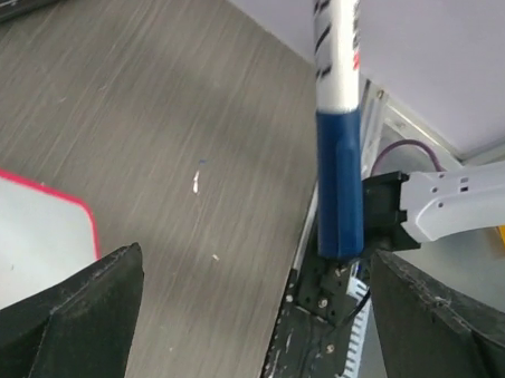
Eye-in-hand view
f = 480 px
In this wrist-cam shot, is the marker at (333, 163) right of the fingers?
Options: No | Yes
Yes
